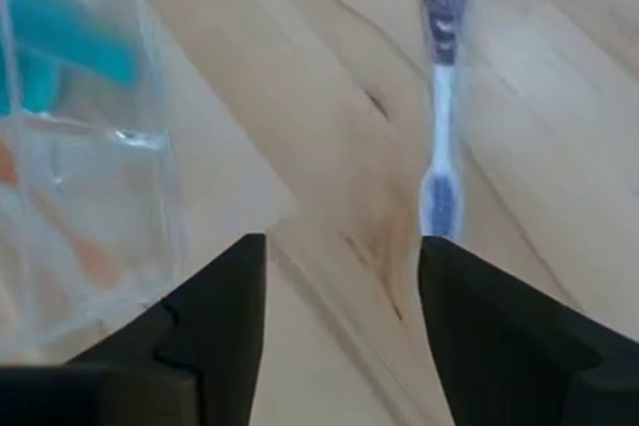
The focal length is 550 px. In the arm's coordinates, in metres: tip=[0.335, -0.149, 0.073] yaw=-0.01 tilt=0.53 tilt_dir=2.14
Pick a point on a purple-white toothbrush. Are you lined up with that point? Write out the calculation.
Purple-white toothbrush: pixel (441, 44)
Where the gripper would land: (396, 236)
Gap right in the picture ≈ 0.016 m
Gap up in the picture ≈ 0.066 m
Picture right, in the arm's axes = (cos(yaw), sin(yaw)) = (cos(-0.01), sin(-0.01)) = (1.000, -0.010)
Picture up, in the arm's axes = (-sin(yaw), cos(yaw)) = (0.010, 1.000)
Move = gap right · picture right + gap up · picture up = 0.016 · (1.000, -0.010) + 0.066 · (0.010, 1.000) = (0.017, 0.066) m
Goal = tip + move = (0.335, -0.149) + (0.017, 0.066) = (0.352, -0.083) m
Length of the move = √(0.017² + 0.066²) = 0.068 m
Lined up (within 0.02 m)? 0.068 ≥ 0.02, so no
